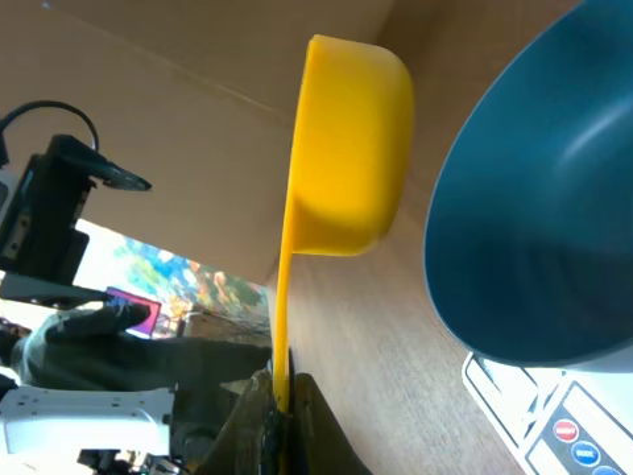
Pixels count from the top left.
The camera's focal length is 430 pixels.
**Question:** Between the surface at column 383, row 447 and the surface at column 547, row 152, what's closest to the camera?
**Answer:** the surface at column 547, row 152

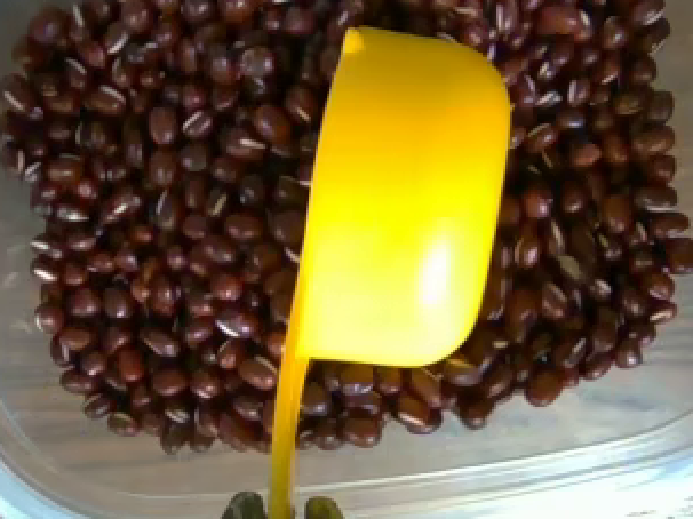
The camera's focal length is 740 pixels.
**Question:** Between the surface at column 636, row 177 and the surface at column 101, row 85, what's closest to the camera?
**Answer:** the surface at column 101, row 85

